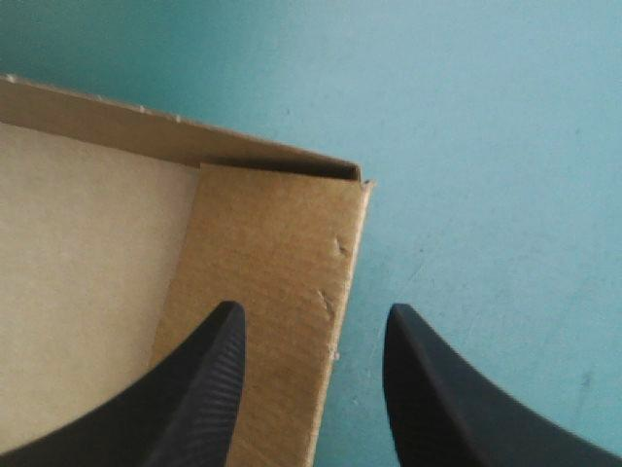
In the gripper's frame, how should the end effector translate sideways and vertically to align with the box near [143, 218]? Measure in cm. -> It's 9.3cm left and 2.4cm down in the gripper's frame.
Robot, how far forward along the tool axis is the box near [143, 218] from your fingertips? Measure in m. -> 0.141m from the fingertips.
